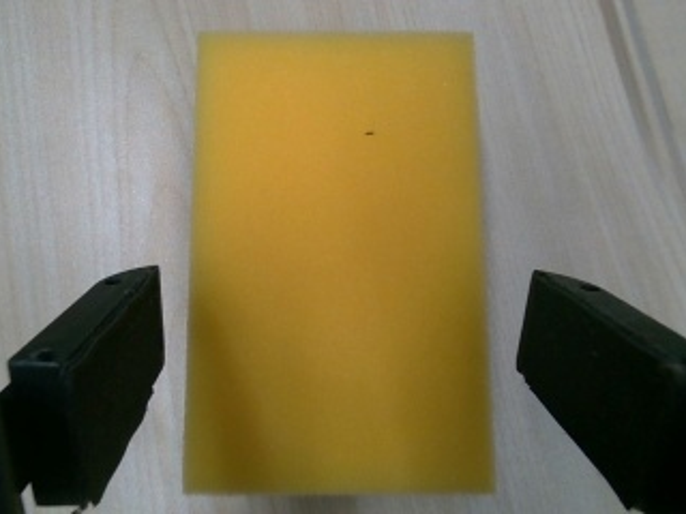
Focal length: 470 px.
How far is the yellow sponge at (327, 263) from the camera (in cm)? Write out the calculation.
True size ≈ 6.8 cm
Edges: (191, 263), (481, 263)
Size in the image = 481 - 191 = 290 px
Depth = focal length * true size / size in the image = 470 * 6.8 / 290 = 11.0 cm
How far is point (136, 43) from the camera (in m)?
0.15
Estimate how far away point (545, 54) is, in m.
0.15
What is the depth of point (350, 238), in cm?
11.0
